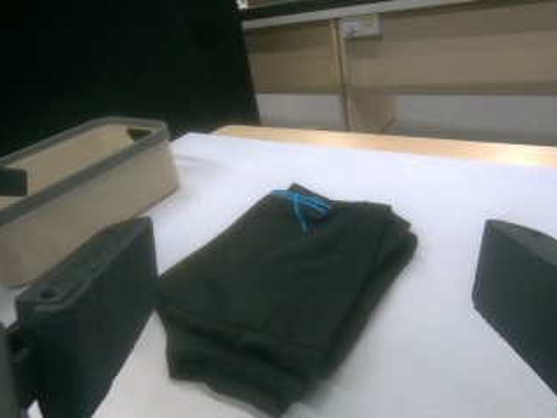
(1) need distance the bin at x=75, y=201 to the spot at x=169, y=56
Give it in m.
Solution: 0.793
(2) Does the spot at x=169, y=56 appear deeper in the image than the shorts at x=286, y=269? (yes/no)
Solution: yes
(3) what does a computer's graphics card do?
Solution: it handles the work of drawing images and video for the screen.
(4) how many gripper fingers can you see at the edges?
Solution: two
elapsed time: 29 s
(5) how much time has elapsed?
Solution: 29 seconds
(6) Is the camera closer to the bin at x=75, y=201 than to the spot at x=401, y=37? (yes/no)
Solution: yes
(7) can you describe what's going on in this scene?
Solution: a dark folded piece of clothing with a bright blue drawstring lies in the middle of a white surface, with a beige bin with a grey rim off to the left. two dark gripper fingers reach in from either side, and there's a black panel and some beige furniture in the background.
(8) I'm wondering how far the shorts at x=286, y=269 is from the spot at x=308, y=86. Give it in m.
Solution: 1.747
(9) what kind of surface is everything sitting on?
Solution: it's all on a table with a smooth white top or covering.
